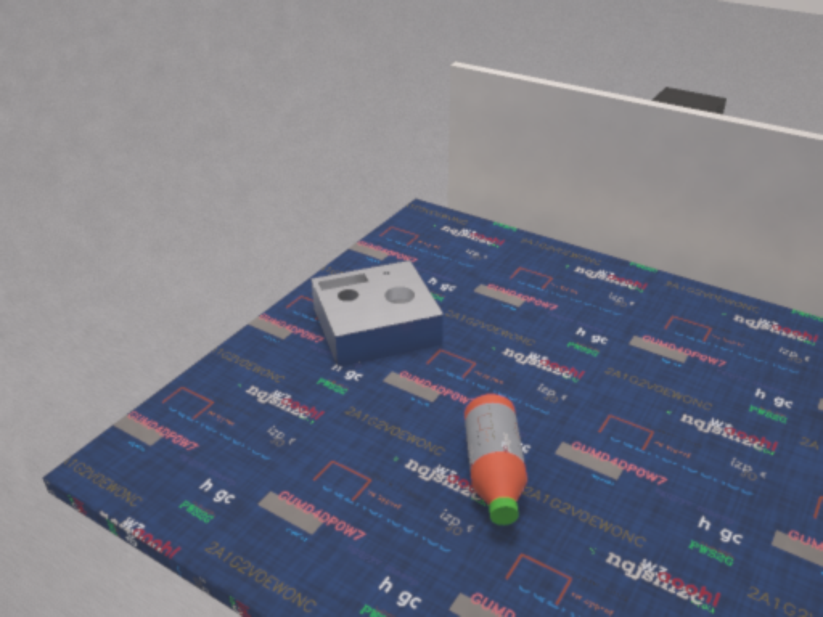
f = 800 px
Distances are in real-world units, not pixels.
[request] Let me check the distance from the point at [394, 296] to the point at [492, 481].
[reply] 386 millimeters
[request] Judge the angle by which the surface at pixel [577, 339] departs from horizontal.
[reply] 0 degrees
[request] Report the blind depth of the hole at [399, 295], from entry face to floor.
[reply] 22 millimeters
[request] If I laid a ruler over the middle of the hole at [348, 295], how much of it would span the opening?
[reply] 31 millimeters
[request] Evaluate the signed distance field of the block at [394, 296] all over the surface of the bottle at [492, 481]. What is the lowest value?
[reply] 174 millimeters
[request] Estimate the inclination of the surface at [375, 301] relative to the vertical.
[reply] 89 degrees
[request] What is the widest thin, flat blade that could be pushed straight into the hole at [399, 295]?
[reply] 44 millimeters
